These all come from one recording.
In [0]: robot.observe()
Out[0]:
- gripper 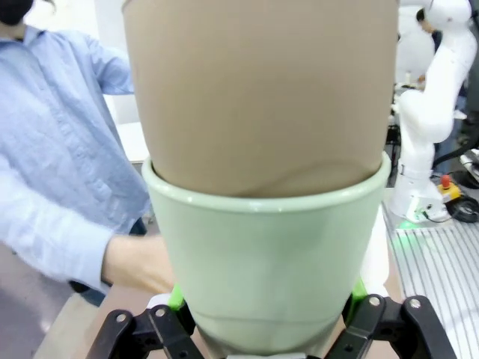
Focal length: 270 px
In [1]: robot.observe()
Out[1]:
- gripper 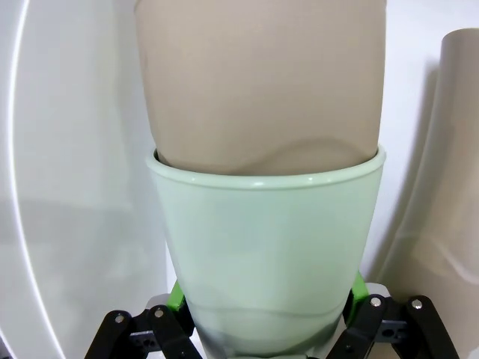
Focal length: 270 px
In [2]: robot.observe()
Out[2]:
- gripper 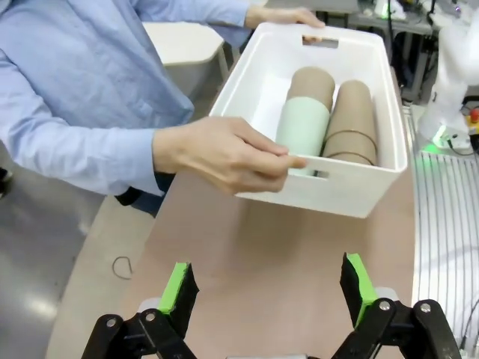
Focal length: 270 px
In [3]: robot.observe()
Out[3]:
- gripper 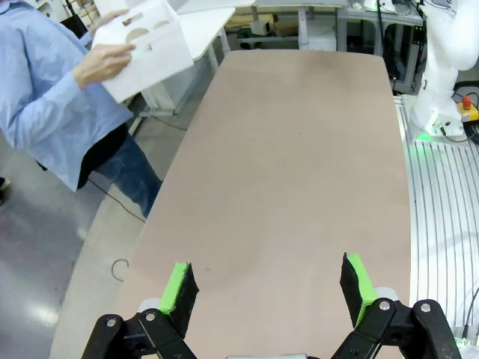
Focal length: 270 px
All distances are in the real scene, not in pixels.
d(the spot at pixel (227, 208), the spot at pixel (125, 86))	36 cm.
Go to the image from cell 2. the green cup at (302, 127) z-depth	38 cm.
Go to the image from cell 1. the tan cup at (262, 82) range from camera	6 cm.
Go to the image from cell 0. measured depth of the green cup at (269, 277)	7 cm.
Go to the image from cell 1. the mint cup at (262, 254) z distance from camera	7 cm.
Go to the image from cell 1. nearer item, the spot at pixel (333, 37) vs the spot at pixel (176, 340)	The spot at pixel (333, 37).
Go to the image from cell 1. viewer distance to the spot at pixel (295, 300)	7 cm.
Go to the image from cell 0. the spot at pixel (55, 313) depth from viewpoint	149 cm.
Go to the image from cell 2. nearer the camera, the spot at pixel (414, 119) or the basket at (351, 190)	The basket at (351, 190).
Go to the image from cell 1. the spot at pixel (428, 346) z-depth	6 cm.
